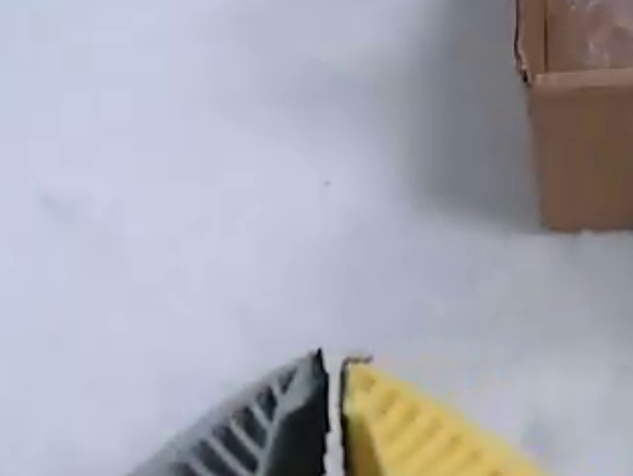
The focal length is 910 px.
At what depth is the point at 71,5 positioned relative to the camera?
1.210 feet

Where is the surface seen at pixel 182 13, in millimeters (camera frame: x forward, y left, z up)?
(348, 51, 85)

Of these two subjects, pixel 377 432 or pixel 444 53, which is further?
pixel 444 53

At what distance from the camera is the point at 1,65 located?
35.9cm

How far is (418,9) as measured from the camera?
0.318m

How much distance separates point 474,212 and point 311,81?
0.082 meters

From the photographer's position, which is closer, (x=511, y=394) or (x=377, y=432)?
(x=377, y=432)

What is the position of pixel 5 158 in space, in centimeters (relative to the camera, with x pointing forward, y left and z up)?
(32.6, 10.8, 2.8)

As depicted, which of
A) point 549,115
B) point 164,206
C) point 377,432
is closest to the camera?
point 377,432

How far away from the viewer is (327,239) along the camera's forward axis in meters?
0.269

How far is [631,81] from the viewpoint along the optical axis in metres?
0.198

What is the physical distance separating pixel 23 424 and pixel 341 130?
0.127m

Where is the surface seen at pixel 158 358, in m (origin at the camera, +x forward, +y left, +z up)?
(0.260, 0.044, -0.034)

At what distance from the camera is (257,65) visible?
1.050 feet

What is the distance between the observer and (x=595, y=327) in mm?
230

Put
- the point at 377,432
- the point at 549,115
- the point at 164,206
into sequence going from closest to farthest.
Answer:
1. the point at 377,432
2. the point at 549,115
3. the point at 164,206

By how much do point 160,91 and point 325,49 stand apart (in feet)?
0.198

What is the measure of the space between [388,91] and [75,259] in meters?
0.112

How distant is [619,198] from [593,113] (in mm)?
34

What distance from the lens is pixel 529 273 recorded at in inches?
9.59

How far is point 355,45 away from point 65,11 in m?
0.127

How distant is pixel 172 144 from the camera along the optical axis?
308mm

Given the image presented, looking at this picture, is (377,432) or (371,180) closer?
(377,432)
